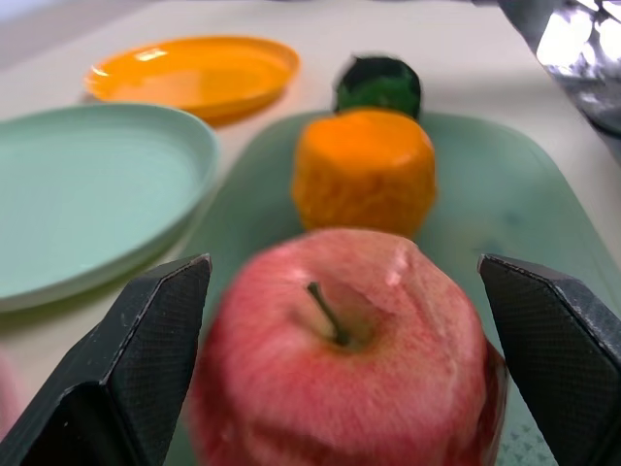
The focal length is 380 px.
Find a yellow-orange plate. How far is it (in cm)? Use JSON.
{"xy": [253, 80], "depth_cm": 37.5}
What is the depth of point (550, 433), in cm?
7.1
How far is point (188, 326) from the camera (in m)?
0.09
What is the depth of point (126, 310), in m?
0.07
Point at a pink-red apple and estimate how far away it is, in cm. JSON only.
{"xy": [345, 354], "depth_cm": 7.8}
